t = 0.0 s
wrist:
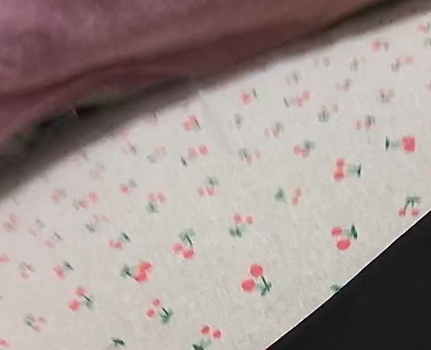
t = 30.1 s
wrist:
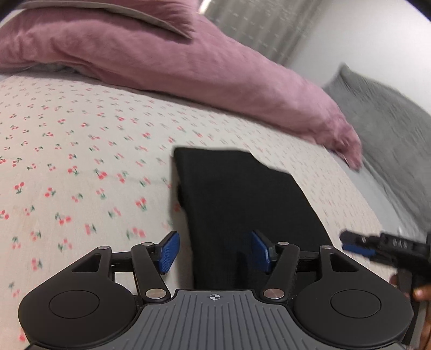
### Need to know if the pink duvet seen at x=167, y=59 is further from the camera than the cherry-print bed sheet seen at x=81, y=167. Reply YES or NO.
YES

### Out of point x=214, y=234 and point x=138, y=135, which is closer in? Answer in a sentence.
Measured from the camera, the closer of point x=214, y=234 and point x=138, y=135 is point x=214, y=234.

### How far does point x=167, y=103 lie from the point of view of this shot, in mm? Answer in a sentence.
Point x=167, y=103 is at a depth of 408mm.

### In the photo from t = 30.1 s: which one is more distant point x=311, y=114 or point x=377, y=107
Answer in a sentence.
Depth comparison of point x=311, y=114 and point x=377, y=107: the farther is point x=377, y=107.

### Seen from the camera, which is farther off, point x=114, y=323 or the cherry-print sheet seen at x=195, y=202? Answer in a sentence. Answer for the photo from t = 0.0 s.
Of point x=114, y=323 and the cherry-print sheet seen at x=195, y=202, the one sitting further away is the cherry-print sheet seen at x=195, y=202.

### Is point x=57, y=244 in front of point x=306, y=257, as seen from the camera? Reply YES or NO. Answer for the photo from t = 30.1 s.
NO

